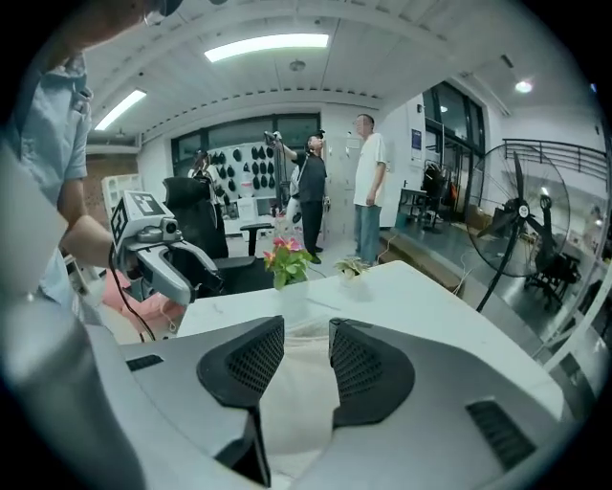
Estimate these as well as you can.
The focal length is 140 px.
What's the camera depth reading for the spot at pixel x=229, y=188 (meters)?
2.90 m
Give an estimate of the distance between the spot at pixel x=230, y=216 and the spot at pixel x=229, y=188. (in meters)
0.66 m
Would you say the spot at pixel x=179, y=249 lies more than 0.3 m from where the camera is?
Nope
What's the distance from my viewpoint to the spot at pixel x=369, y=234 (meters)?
1.54 m
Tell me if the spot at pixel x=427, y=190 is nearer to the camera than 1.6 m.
Nope
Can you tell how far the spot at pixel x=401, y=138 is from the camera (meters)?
2.29 m
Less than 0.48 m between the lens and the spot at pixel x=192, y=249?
Yep
